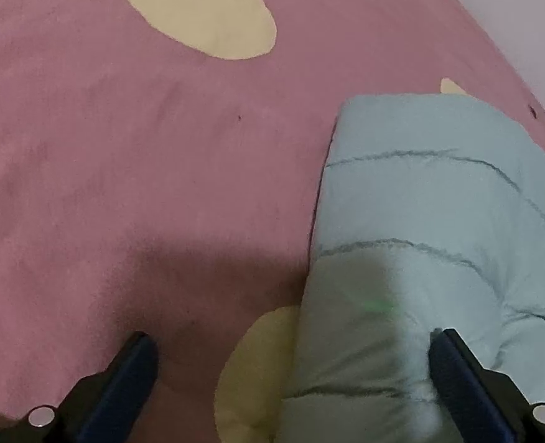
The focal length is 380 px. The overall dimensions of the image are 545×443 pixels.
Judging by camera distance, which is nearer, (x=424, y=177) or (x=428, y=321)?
(x=428, y=321)

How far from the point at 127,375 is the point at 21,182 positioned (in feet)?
0.24

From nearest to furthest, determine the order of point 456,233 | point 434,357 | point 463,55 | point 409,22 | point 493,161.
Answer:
1. point 434,357
2. point 456,233
3. point 493,161
4. point 409,22
5. point 463,55

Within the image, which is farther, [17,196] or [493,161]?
[493,161]

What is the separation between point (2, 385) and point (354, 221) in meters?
0.14

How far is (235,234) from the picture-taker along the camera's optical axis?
0.15 meters

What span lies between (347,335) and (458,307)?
40 mm

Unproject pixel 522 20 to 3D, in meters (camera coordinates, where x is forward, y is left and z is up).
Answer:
(0.547, -0.463, 0.390)

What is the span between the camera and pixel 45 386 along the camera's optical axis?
0.09m

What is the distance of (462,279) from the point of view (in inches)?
4.99

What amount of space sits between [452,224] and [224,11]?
16.8 cm

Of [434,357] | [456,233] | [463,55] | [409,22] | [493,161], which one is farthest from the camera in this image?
[463,55]

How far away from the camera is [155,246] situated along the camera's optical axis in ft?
0.43

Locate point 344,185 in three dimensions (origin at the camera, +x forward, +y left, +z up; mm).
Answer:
(169, -32, 16)

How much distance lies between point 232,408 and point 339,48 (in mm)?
233

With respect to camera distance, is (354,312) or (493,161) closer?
(354,312)

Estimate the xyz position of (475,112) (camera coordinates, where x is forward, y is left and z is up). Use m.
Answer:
(0.171, -0.101, 0.056)

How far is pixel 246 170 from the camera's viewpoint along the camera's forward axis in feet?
0.54

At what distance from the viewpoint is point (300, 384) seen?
12.2 cm

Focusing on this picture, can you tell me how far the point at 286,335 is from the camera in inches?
5.73

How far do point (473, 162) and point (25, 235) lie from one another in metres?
0.18

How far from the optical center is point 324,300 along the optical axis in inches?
5.38

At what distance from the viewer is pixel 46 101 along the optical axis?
124 mm
